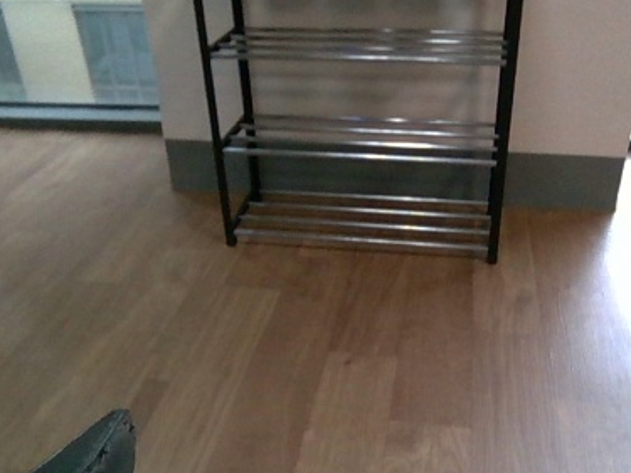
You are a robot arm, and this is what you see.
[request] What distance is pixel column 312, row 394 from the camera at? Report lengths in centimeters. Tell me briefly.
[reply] Measured from the camera, pixel column 312, row 394 is 90.9 cm away.
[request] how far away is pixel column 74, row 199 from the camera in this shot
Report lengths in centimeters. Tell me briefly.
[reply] Seen from the camera, pixel column 74, row 199 lies at a depth of 146.6 cm.
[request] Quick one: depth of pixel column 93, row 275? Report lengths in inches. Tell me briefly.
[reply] Pixel column 93, row 275 has a depth from the camera of 47.5 in.
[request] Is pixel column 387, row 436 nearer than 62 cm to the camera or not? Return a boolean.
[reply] false
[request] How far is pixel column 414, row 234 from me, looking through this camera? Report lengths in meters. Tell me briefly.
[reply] From the lens, pixel column 414, row 234 is about 1.275 m away.
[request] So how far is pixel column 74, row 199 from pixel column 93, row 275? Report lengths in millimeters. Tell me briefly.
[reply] The distance of pixel column 74, row 199 from pixel column 93, row 275 is about 321 mm.
